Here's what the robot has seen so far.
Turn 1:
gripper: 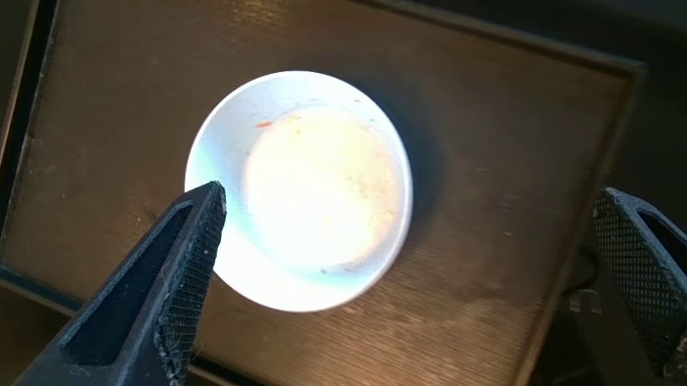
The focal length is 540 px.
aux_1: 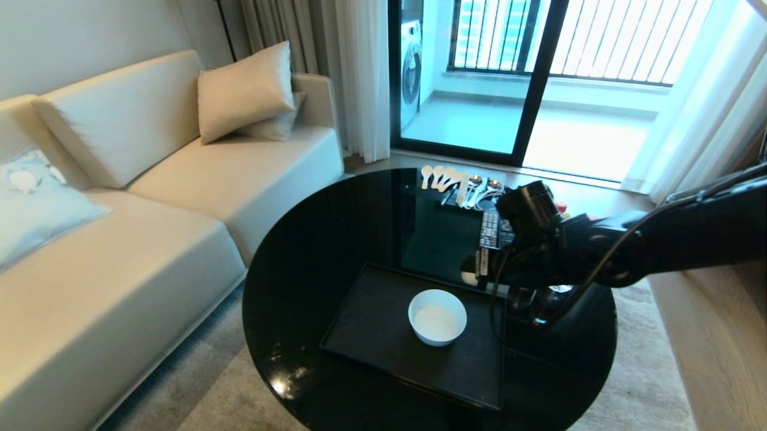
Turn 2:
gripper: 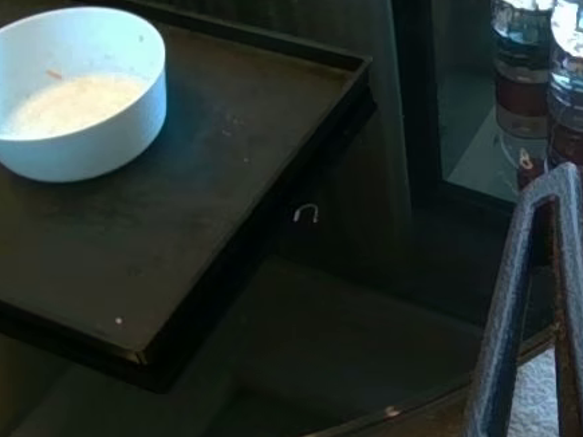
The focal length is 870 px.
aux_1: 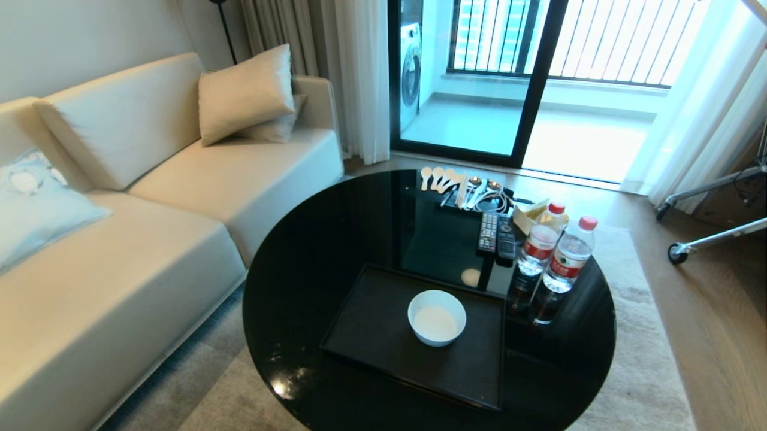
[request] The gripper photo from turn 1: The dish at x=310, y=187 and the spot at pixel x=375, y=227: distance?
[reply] Around 4.6 centimetres.
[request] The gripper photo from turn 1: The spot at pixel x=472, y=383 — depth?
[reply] Around 29.3 centimetres.
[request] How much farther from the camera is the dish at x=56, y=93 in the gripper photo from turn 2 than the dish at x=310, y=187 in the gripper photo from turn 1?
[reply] 28.0 centimetres.
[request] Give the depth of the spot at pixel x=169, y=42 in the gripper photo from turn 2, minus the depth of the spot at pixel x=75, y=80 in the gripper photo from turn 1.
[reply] 24.9 centimetres.
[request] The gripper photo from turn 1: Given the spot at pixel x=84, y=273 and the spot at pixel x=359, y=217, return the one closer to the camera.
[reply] The spot at pixel x=359, y=217.
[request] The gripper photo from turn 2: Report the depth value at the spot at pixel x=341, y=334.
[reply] Around 42.9 centimetres.
